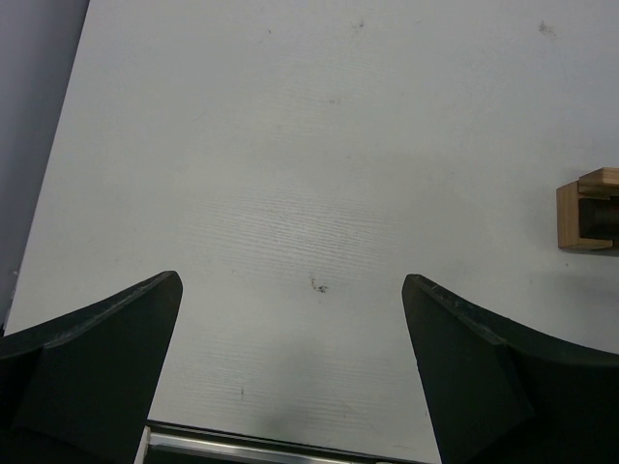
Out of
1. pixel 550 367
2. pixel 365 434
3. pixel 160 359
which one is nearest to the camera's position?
pixel 550 367

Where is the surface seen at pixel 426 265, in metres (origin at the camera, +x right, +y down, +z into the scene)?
(0.111, 0.025, 0.349)

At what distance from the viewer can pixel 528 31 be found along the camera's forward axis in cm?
38.0

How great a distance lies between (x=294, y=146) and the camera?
367 millimetres

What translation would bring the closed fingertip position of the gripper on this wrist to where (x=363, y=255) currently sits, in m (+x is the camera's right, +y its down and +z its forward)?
(0.059, -0.001, 0.202)

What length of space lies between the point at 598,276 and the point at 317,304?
0.852 ft

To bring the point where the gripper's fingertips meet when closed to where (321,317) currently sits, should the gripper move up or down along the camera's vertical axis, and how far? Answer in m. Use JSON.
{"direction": "down", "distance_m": 0.055}

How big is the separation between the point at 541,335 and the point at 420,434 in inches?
11.44

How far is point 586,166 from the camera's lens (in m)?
0.36

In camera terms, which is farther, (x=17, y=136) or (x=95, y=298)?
(x=17, y=136)

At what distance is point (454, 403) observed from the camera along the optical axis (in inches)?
3.93

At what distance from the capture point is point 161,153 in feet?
1.21

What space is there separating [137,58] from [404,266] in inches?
13.37

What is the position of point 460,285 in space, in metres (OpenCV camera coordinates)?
(0.142, 0.044, 0.346)

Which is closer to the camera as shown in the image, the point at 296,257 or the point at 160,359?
the point at 160,359

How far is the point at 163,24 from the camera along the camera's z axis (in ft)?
1.28

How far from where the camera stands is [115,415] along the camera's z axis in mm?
101

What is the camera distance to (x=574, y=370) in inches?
2.18

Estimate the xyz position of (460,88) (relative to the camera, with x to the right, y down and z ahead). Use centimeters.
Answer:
(15.4, -14.9, 37.3)

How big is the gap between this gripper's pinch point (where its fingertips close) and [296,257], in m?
0.20

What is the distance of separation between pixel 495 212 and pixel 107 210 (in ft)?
1.22

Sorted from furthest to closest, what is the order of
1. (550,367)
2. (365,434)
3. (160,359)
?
(365,434) > (160,359) > (550,367)

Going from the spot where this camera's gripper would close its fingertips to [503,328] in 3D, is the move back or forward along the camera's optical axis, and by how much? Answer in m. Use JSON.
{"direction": "back", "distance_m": 0.061}

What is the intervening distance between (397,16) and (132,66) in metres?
0.28

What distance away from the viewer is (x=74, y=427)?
8.3 centimetres

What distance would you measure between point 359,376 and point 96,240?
0.28 meters

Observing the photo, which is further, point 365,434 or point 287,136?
point 287,136
